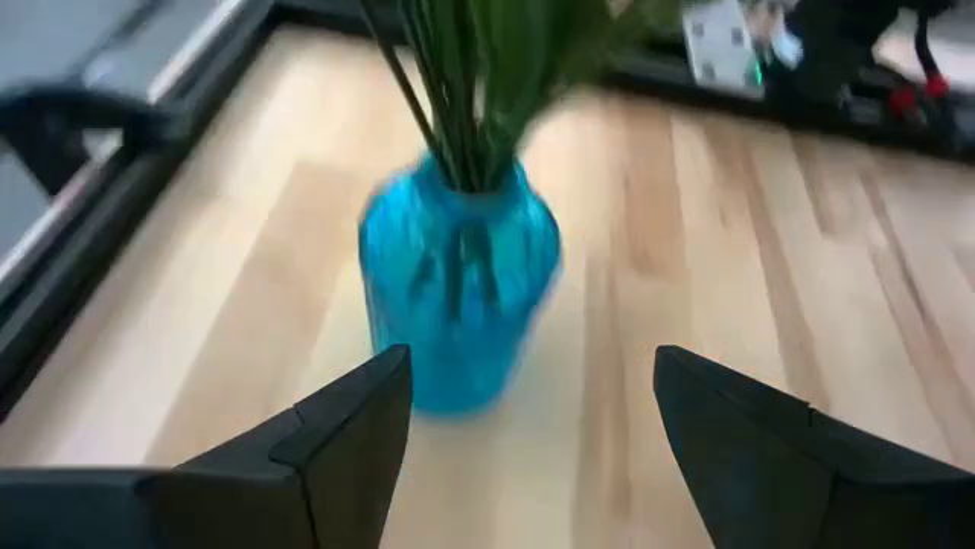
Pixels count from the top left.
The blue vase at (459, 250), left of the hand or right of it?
left
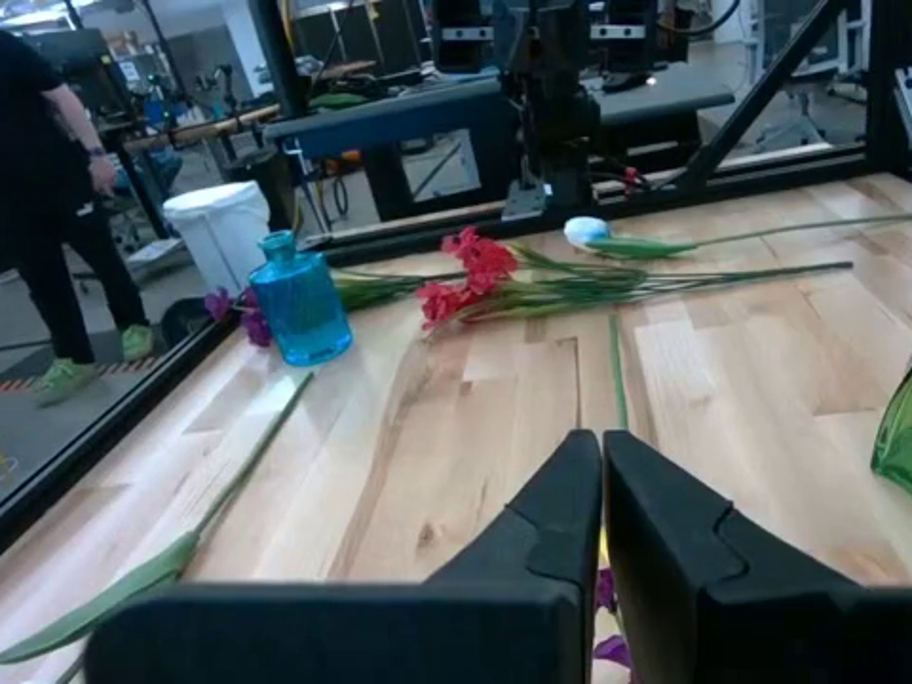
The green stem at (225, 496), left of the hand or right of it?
left
